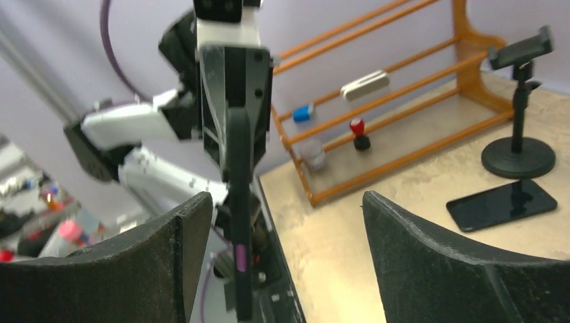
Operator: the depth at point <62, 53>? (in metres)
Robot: 0.61m.
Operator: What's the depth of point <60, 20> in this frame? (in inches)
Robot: 23in.
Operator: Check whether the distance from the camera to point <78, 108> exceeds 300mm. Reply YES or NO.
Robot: YES.
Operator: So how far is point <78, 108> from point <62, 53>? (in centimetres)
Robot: 12cm.
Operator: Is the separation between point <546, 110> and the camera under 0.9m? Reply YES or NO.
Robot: YES.
